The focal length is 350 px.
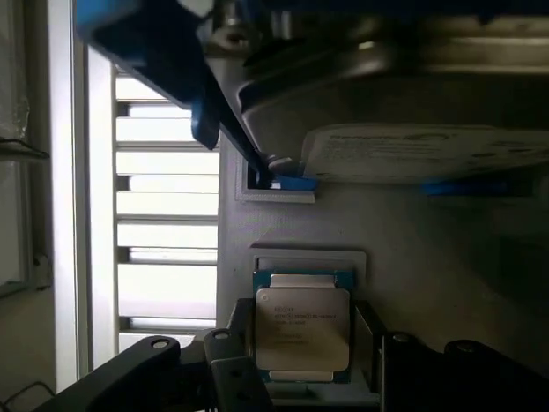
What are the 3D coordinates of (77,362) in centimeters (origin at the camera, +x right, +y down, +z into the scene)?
(-11.3, 9.0, 19.6)

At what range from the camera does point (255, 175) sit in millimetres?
148

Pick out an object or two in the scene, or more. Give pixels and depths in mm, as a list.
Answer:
- grey parts stand [415,234]: 176 mm
- cpu [302,325]: 143 mm

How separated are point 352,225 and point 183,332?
111 mm

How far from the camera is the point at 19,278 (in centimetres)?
93.2

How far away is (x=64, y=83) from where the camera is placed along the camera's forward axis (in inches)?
7.51

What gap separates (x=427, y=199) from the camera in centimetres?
17.6

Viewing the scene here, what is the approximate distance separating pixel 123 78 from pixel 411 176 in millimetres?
159

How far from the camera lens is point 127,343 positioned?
0.641 feet

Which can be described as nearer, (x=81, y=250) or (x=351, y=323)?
(x=351, y=323)

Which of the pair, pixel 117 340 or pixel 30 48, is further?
pixel 30 48

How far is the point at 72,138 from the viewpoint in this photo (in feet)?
0.631

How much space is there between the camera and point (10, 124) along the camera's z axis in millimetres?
875

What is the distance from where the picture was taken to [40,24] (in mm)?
993

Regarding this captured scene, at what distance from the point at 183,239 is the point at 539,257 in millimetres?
186

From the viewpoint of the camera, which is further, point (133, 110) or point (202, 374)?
point (133, 110)

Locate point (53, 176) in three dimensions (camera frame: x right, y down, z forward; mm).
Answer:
(-124, -17, 193)

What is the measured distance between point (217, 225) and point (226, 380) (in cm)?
11.0
